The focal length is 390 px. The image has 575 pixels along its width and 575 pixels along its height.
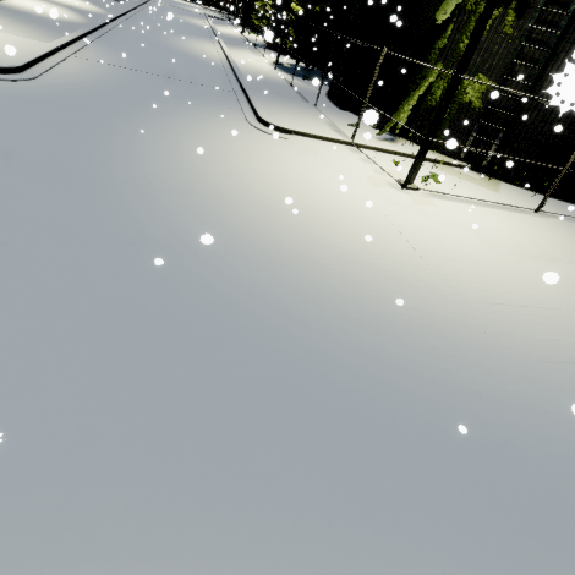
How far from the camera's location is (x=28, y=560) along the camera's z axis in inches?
107

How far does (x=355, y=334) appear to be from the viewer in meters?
5.62

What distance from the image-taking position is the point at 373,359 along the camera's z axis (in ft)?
17.4

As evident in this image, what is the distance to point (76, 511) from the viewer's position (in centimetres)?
302

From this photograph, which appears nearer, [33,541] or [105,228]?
[33,541]

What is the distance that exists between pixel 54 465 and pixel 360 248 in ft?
20.0

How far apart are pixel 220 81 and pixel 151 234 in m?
14.7

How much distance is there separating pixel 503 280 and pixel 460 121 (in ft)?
30.4

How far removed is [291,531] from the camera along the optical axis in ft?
11.0

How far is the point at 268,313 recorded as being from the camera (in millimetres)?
5461

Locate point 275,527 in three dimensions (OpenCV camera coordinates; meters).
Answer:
(-0.10, 1.97, 3.35)

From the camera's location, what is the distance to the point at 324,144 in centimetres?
1298

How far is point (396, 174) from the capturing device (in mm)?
12333

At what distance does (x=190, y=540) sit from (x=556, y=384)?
5.50 meters

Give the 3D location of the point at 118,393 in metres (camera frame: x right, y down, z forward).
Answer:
(-1.69, 1.04, 3.88)

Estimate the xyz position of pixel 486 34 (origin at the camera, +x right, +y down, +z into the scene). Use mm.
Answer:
(6914, -8836, 13457)

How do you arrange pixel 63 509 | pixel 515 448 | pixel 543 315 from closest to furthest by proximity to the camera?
1. pixel 63 509
2. pixel 515 448
3. pixel 543 315

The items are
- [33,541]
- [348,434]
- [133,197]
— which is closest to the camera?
[33,541]

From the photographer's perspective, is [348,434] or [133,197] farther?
[133,197]

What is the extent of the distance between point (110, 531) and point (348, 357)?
3.18 m

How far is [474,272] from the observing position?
27.2ft

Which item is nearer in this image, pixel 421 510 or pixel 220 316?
pixel 421 510

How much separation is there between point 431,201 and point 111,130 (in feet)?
28.6
